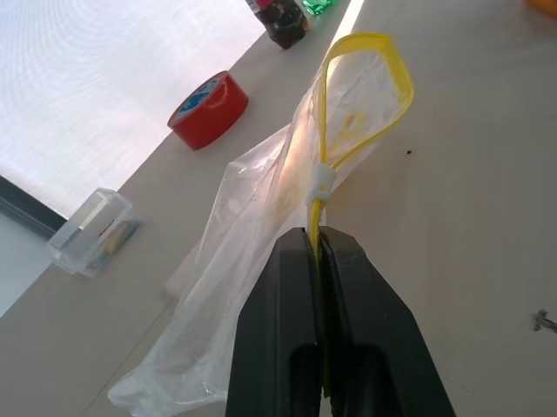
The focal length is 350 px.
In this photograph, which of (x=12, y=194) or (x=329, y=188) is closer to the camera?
(x=329, y=188)

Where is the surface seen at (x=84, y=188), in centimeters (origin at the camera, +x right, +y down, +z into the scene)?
(-44.6, -5.1, 78.5)

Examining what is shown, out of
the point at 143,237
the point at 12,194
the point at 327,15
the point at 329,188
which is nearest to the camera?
the point at 329,188

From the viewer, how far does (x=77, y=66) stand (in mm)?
693

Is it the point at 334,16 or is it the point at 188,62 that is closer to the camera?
the point at 334,16

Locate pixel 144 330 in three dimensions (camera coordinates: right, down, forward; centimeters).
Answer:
(-11.4, 10.2, 29.0)

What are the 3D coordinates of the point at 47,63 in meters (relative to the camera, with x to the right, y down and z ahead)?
(-0.455, -0.289, 0.667)

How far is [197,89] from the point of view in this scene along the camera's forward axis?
0.574m

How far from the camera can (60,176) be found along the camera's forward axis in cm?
75.4

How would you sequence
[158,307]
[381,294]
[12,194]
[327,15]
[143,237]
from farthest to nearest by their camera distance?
[12,194] > [327,15] > [143,237] > [158,307] > [381,294]

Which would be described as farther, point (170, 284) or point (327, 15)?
point (327, 15)

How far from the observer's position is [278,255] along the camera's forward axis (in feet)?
0.256

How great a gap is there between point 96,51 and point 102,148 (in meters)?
0.203

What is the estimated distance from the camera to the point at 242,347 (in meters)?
0.063

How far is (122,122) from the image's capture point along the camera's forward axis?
775 mm

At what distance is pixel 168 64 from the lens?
0.778 meters

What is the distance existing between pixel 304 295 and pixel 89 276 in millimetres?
463

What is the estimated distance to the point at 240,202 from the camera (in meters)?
0.286

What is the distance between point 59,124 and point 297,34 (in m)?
0.522

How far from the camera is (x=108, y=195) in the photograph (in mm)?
496

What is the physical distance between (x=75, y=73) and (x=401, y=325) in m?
0.827

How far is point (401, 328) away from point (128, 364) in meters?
0.271

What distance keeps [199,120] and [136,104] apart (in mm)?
360
